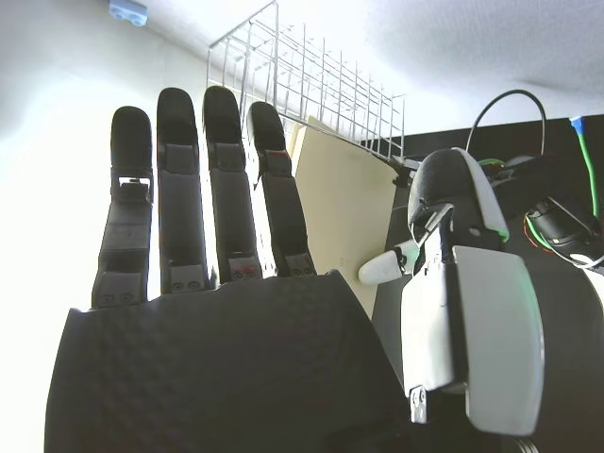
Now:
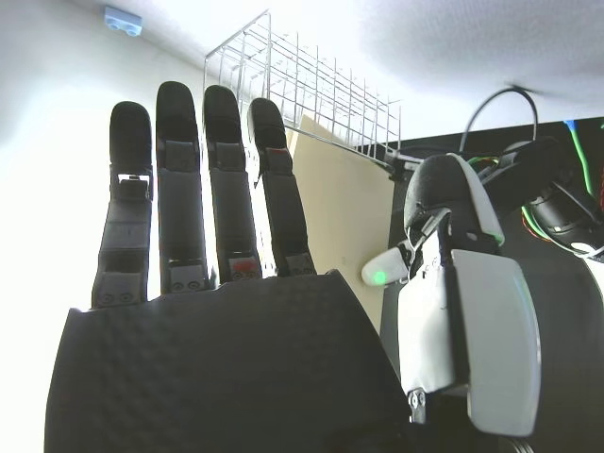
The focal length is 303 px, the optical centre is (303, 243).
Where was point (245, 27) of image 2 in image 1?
[252, 17]
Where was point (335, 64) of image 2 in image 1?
[341, 57]
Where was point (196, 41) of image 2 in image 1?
[202, 30]
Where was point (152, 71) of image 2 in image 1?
[155, 62]
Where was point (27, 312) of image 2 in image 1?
[33, 304]
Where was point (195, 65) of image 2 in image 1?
[199, 56]
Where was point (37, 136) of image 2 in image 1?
[41, 128]
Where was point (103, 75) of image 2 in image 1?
[107, 66]
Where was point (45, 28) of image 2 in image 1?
[49, 19]
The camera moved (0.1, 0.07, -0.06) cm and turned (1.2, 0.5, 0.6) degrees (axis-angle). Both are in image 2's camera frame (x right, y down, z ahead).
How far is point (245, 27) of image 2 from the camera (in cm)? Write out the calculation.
Match in image 1: (252, 17)
Lens distortion: too large to triangulate
Estimated depth ≈ 29.2 cm
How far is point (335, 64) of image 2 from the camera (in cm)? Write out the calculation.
Match in image 1: (341, 57)
Lens distortion: small
Corrected for the turn = (341, 57) rotated by (-1.2, -0.5, -0.6) degrees = (336, 65)
Parallax in x = 336 - 335 = 1 px, too small to triangulate
Estimated depth ≈ 34.2 cm
